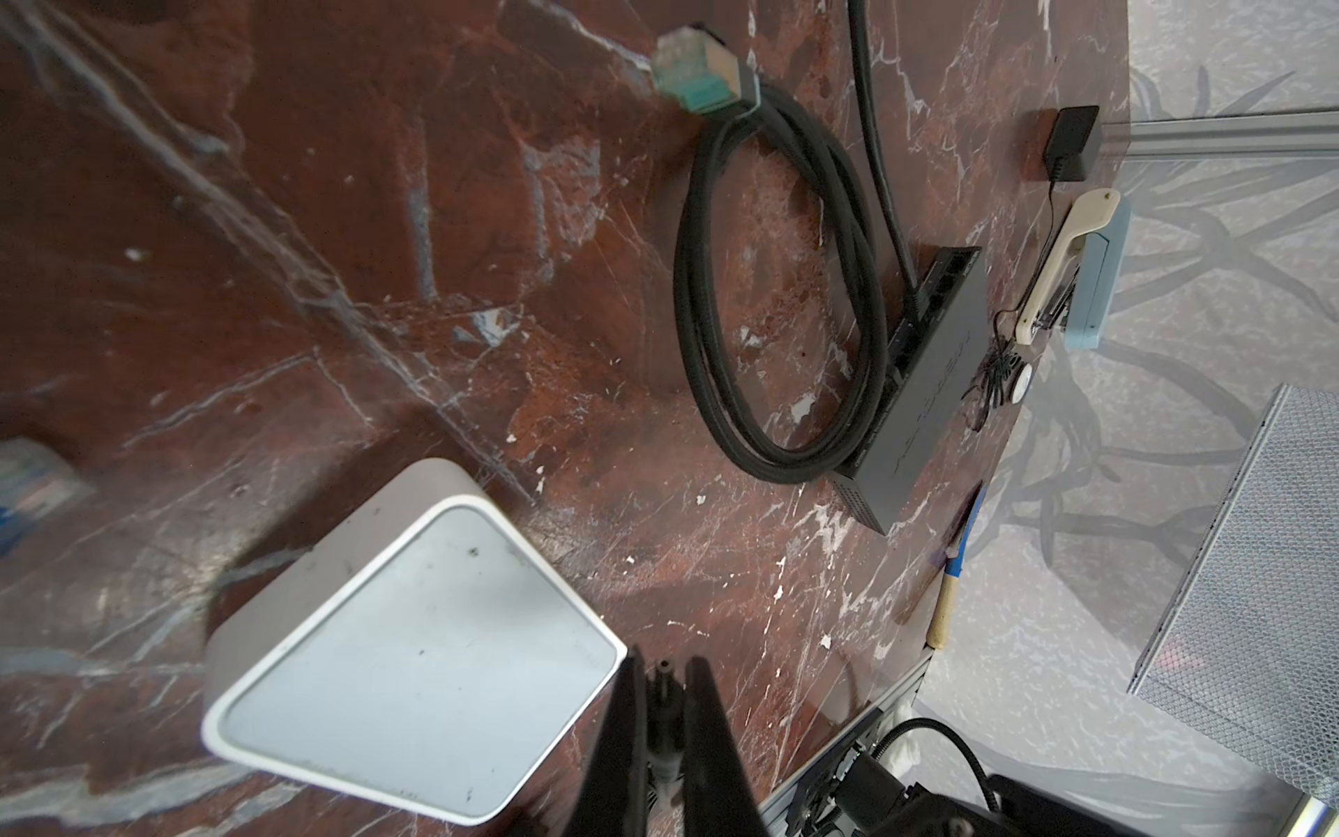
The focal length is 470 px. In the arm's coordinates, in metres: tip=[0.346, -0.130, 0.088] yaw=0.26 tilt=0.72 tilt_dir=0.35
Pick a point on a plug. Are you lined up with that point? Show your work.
Plug: pixel (661, 670)
Spot straight below the gripper: (663, 689)
Error right in the picture ≈ 0.001 m
Error up in the picture ≈ 0.004 m
Picture right, in the arm's axes = (cos(yaw), sin(yaw)) = (cos(0.26), sin(0.26)) = (0.966, 0.257)
Picture up, in the arm's axes = (-sin(yaw), cos(yaw)) = (-0.257, 0.966)
Move = error right × picture right + error up × picture up = 0.001 × (0.966, 0.257) + 0.004 × (-0.257, 0.966) = (0.000, 0.004) m
Target = tip + move = (0.346, -0.130) + (0.000, 0.004) = (0.346, -0.126) m
Length of the move = √(0.000² + 0.004²) = 0.004 m
Lined up (within 0.02 m)? 0.004 < 0.02, so yes
